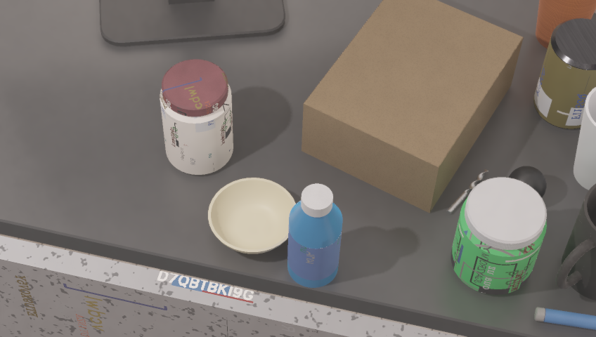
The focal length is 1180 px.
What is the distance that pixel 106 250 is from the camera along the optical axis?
124.0cm

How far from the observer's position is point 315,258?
1157mm

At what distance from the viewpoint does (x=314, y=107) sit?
1.233 m

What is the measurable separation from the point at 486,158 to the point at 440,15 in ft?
0.547

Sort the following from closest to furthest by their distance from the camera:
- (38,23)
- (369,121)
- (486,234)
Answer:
(486,234), (369,121), (38,23)

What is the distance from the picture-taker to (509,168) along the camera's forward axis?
1298mm

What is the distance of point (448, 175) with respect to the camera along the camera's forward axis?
126.0 centimetres

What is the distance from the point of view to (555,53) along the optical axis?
125.8 centimetres

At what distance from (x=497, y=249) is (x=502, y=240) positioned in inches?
0.61

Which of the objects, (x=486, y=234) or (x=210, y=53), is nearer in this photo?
(x=486, y=234)

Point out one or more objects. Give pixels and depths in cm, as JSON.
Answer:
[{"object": "box", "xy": [410, 97], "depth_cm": 124.4}, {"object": "mug", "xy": [581, 251], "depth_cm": 112.8}]

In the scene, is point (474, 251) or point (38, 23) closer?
point (474, 251)

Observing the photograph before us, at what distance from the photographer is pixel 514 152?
1.311 meters

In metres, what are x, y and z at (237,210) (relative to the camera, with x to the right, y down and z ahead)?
(-0.064, 0.045, 1.250)

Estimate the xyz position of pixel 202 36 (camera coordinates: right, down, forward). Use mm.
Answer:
(-112, -156, 1390)

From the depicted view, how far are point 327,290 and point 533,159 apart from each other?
0.940 ft

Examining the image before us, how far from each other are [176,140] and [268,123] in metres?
0.132

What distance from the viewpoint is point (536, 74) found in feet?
4.523
